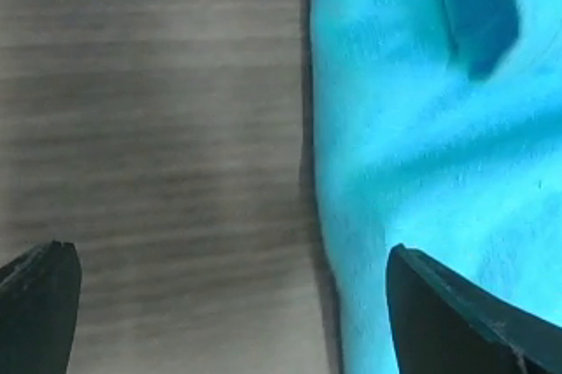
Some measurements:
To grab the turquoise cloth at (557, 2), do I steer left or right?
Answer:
Right.
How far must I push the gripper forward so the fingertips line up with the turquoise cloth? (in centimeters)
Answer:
Around 4.5 cm.
